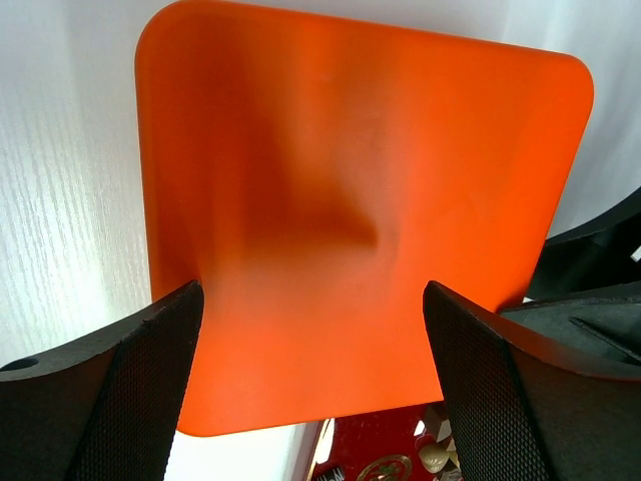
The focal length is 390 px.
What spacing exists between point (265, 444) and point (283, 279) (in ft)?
0.612

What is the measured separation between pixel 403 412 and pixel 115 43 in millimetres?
310

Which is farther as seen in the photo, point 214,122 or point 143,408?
point 214,122

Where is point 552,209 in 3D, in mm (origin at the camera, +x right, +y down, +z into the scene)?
(111, -16, 188)

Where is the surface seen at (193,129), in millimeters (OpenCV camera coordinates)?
(-41, -37, 127)

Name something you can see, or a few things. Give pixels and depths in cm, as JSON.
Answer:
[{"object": "lid", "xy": [361, 180], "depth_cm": 15.3}]

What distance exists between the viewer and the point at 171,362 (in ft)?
0.377

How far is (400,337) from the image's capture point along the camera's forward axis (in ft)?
0.632

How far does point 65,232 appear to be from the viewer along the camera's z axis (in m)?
0.189

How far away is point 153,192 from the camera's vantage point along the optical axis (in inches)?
5.20

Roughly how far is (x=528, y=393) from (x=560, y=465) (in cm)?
1.3

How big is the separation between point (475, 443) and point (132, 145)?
181mm

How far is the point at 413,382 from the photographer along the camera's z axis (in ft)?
0.683

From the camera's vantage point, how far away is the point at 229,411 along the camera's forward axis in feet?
0.597

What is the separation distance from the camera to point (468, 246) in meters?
0.182

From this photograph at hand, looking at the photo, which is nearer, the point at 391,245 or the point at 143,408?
the point at 143,408

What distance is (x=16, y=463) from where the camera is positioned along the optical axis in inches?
2.37
